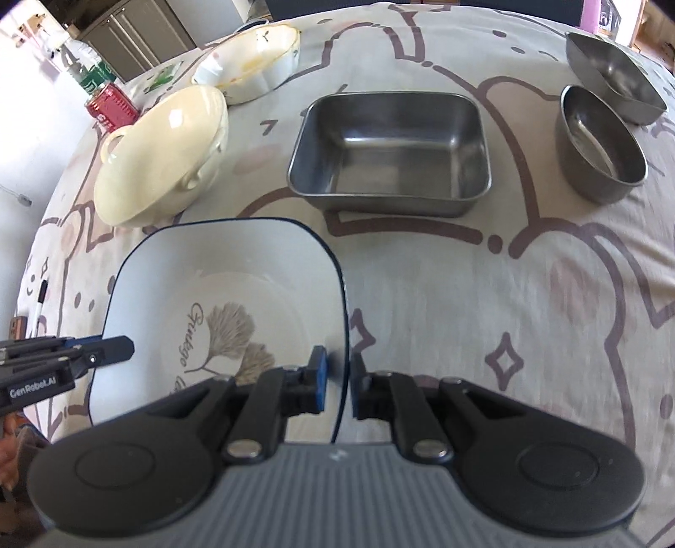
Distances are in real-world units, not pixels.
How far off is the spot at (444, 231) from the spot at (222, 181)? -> about 21.2 centimetres
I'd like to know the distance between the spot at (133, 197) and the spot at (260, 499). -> about 37.0 centimetres
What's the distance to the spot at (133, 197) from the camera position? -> about 30.1 centimetres
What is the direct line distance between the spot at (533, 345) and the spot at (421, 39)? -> about 37.5 centimetres
